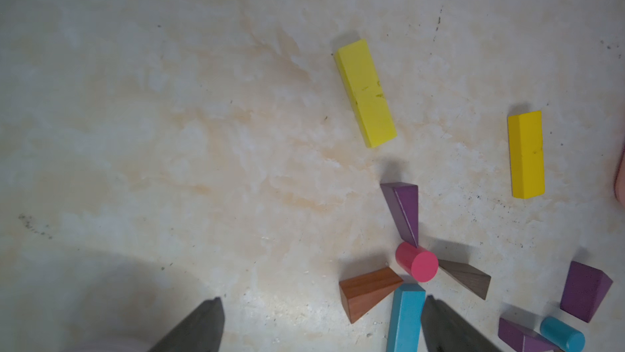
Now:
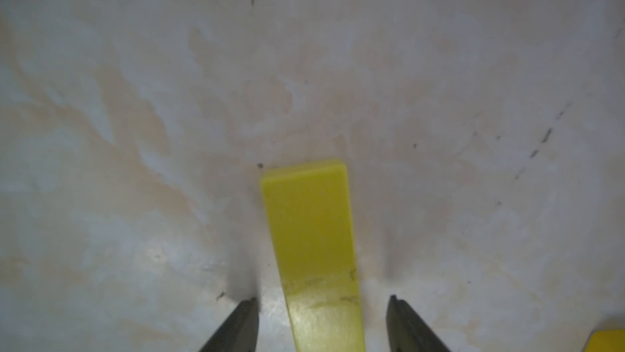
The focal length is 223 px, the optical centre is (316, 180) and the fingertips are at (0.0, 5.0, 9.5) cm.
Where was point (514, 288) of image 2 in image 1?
[455, 96]
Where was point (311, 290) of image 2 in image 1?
[364, 93]
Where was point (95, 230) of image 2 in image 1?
[276, 93]
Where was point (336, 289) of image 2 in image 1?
[373, 92]
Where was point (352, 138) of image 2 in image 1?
[363, 36]
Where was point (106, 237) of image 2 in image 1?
[281, 95]
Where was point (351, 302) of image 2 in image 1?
[381, 97]
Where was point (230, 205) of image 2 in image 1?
[323, 73]
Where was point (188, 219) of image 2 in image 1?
[309, 82]
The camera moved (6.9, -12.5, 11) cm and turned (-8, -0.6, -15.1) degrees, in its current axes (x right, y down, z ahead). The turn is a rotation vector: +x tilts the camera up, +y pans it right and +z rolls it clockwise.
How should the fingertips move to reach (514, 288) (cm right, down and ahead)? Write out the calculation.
In image 1: (455, 96)
Lens distortion: small, but non-square pixels can throw off triangulation
Estimated depth ≈ 11.3 cm
Right of the camera ≈ 10.1 cm
Down from the camera ≈ 5.1 cm
From the fingertips = (right, down, depth) - fingertips = (10.1, 5.1, 11.3) - (0.0, 5.0, 9.5) = (10.1, 0.1, 1.8) cm
Would the fingertips close on that exact spot? no
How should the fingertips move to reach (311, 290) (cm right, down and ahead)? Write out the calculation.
In image 1: (364, 93)
Lens distortion: small, but non-square pixels can throw off triangulation
Estimated depth ≈ 8.2 cm
Right of the camera ≈ -0.2 cm
Down from the camera ≈ 3.8 cm
From the fingertips = (right, down, depth) - fingertips = (-0.2, 3.8, 8.2) - (0.0, 5.0, 9.5) = (-0.2, -1.2, -1.3) cm
Would the fingertips close on that exact spot? maybe
